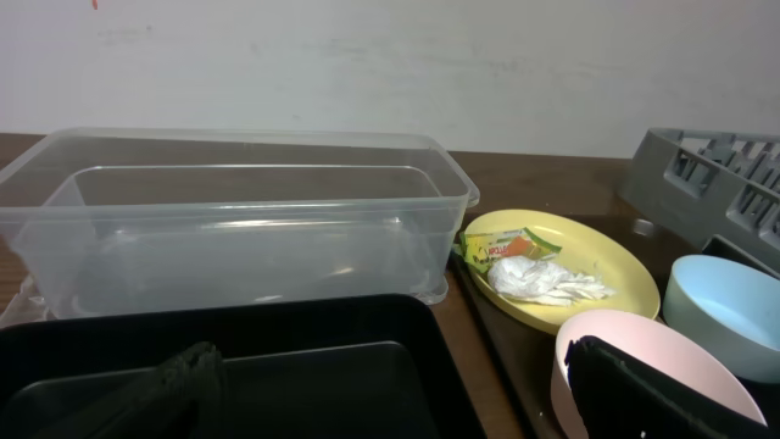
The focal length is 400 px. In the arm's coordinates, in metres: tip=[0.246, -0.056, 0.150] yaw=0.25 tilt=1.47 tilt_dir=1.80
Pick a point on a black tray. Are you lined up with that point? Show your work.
Black tray: pixel (339, 366)
Going straight down, the gripper lands: below the image
Offset right in the image ≈ -0.013 m
Offset up in the image ≈ 0.119 m
Image right, in the arm's axes = (cos(yaw), sin(yaw)) = (cos(0.25), sin(0.25)) = (0.969, 0.247)
Image up, in the arm's axes = (-sin(yaw), cos(yaw)) = (-0.247, 0.969)
Move = offset right × image right + offset up × image up = -0.013 × (0.969, 0.247) + 0.119 × (-0.247, 0.969) = (-0.042, 0.112) m
Target = tip + move = (0.246, -0.056) + (-0.042, 0.112) = (0.204, 0.056) m
Distance to move = √((-0.042)² + 0.112²) = 0.120 m
Lined up (within 0.02 m)? 0.120 ≥ 0.02, so no
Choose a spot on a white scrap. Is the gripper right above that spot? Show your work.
White scrap: pixel (534, 281)
Going straight down, the gripper lands: below the image
Offset right in the image ≈ 0.142 m
Offset up in the image ≈ 0.198 m
Image right, in the arm's axes = (cos(yaw), sin(yaw)) = (cos(0.25), sin(0.25)) = (0.969, 0.247)
Image up, in the arm's axes = (-sin(yaw), cos(yaw)) = (-0.247, 0.969)
Move = offset right × image right + offset up × image up = 0.142 × (0.969, 0.247) + 0.198 × (-0.247, 0.969) = (0.089, 0.227) m
Target = tip + move = (0.246, -0.056) + (0.089, 0.227) = (0.335, 0.171) m
Distance to move = √(0.089² + 0.227²) = 0.244 m
Lined up (within 0.02 m)? 0.244 ≥ 0.02, so no
